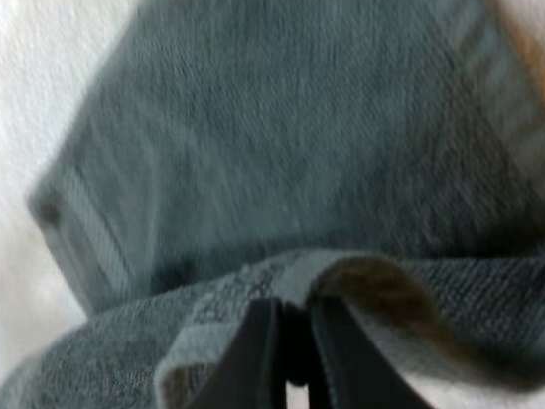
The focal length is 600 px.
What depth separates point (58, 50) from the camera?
0.260m

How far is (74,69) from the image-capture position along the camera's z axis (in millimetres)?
254

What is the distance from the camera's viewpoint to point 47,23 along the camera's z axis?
0.855 feet

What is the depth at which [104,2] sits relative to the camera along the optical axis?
0.232 metres

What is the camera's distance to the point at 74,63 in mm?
253

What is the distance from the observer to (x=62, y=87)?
0.264m

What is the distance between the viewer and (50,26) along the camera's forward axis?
0.853 ft

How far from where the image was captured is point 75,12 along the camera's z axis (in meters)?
0.246

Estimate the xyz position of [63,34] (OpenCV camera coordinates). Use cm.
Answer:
(-8.8, -7.1, 25.5)

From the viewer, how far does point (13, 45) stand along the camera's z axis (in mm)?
284
